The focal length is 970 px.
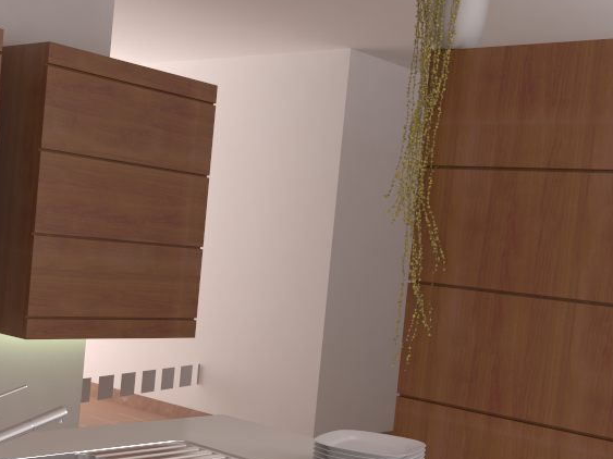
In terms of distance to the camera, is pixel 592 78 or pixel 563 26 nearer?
pixel 592 78

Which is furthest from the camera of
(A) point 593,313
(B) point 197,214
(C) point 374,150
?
(C) point 374,150

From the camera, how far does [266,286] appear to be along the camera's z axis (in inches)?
245

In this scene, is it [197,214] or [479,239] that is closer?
[479,239]

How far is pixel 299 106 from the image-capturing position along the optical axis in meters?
6.14

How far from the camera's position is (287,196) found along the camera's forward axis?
615 centimetres

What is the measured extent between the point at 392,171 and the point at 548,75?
3.23 metres

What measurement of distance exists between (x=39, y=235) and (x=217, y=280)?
260cm

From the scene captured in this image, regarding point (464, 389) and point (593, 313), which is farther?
point (464, 389)

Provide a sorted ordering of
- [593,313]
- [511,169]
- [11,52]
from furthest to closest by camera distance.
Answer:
[11,52] > [511,169] > [593,313]

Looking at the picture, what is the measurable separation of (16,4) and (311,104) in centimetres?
221

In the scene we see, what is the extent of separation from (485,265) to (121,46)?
4.16 metres

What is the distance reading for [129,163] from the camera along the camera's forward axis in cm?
431

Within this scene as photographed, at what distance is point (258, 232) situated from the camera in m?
6.30

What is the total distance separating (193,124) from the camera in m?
4.54

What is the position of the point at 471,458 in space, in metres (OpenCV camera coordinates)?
(0.55, 0.75, 3.12)

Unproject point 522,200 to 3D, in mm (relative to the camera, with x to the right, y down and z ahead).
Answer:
(690, -92, 3072)

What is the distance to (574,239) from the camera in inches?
116

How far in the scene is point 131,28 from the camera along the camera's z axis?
19.8 feet

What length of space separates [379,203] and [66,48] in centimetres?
265

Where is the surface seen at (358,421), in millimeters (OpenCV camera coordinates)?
(337, 1243, 6172)

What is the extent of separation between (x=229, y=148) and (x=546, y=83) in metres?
3.72

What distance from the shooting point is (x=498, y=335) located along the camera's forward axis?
309cm
